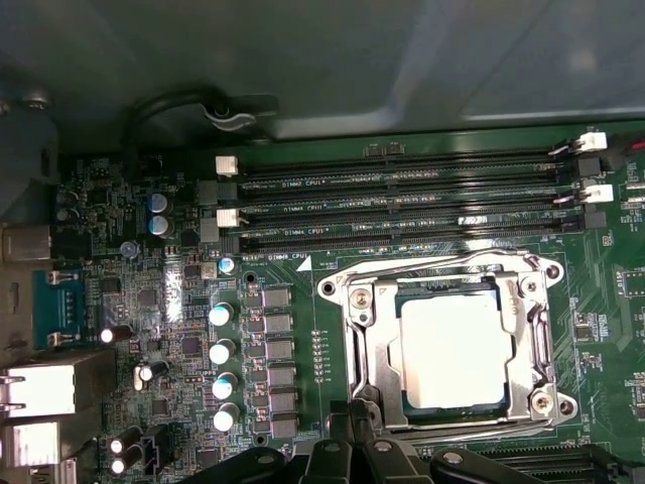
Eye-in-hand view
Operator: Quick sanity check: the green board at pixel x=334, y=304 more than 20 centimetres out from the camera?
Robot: no
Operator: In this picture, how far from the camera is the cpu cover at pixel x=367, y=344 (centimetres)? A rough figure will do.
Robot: 16 centimetres
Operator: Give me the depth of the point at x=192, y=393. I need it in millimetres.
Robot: 163 millimetres
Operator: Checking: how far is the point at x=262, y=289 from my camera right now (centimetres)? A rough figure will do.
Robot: 16 centimetres
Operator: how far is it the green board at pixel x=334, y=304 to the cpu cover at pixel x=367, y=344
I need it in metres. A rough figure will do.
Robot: 0.02 metres
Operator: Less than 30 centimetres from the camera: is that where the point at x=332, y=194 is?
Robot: yes
